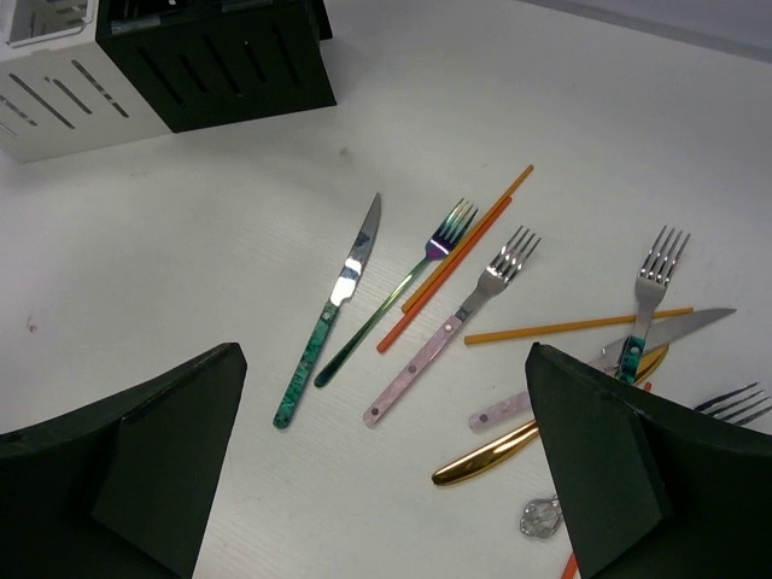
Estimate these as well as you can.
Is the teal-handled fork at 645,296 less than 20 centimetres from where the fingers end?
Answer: No
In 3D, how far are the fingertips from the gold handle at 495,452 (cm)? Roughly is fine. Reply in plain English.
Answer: The gap between the jaw tips and the gold handle at 495,452 is about 25 centimetres.
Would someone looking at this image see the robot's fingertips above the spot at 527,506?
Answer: Yes.
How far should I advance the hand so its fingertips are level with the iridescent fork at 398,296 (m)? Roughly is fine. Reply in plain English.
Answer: The approach depth from the fingertips to the iridescent fork at 398,296 is about 0.19 metres.
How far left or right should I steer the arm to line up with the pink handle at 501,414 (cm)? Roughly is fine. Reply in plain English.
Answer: Lining my fingers up with the pink handle at 501,414 takes a sideways move of 9 centimetres right.
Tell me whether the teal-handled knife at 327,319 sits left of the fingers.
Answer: Yes
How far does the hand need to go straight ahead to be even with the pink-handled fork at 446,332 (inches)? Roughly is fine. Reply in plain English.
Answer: The fingertips would come level with the pink-handled fork at 446,332 after a forward move of 6 inches.
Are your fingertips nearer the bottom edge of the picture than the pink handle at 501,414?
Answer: No.
